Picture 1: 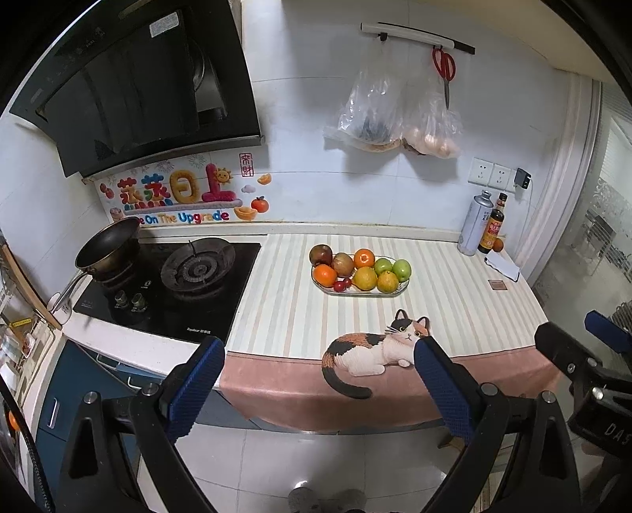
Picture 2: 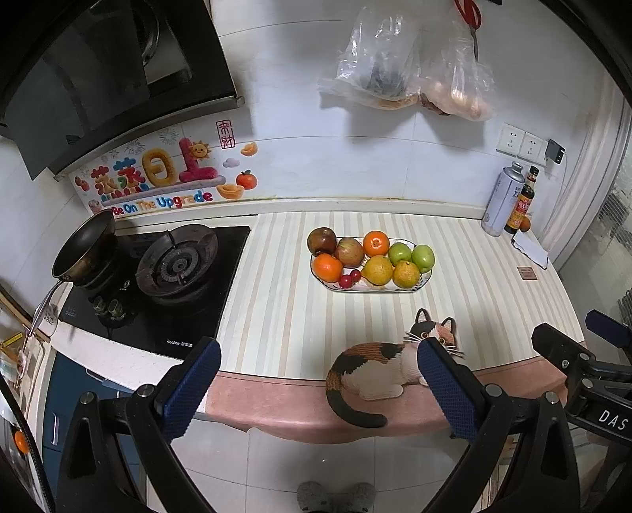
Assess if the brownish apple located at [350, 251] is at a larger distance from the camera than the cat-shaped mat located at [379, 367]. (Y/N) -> Y
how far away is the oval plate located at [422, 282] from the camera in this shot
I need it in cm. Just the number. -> 50.6
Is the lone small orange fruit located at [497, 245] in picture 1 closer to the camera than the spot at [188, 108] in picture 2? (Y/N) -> N
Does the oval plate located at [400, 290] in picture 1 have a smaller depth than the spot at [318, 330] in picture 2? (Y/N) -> N
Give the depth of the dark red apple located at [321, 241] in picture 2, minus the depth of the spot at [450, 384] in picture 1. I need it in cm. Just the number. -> 44.5
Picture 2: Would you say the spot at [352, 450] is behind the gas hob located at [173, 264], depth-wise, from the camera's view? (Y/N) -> Y
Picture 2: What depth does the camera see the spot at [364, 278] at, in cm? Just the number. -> 53.7
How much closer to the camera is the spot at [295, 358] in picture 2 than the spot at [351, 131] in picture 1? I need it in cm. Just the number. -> 8.8
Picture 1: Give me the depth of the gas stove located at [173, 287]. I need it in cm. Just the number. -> 61.0
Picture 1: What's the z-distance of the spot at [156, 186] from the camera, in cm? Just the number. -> 76.6
